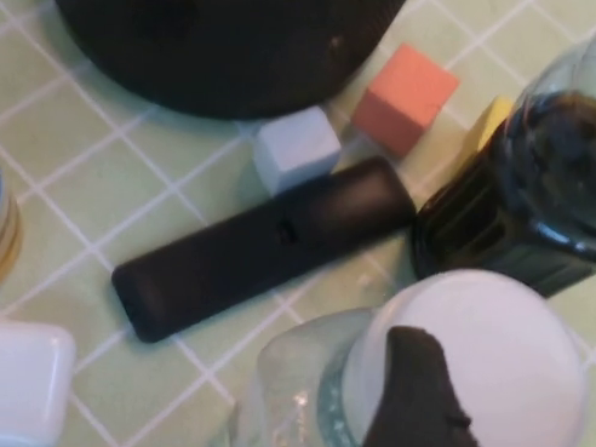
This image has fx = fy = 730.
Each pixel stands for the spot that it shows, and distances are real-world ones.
Distance from the point at (254,210) to the point at (280,133)? Round it.
4 centimetres
Distance, the point at (82,279) to the point at (324,308)?
1) 11 centimetres 2) 23 centimetres
1
Between the point at (179,385) and the point at (154,269), what's the distance?
1) 1 centimetre 2) 2 centimetres 3) 5 centimetres 4) 3 centimetres
3
Is the point at (280,133) more than 60 centimetres from where the picture was taken?
1) No 2) Yes
1
Determine whether the point at (154,269) is positioned at a distance of less than 60 centimetres from the camera.
1) No 2) Yes
2
Looking at this photo, what's the depth of the point at (179,385)?
1) 46 centimetres 2) 31 centimetres
2
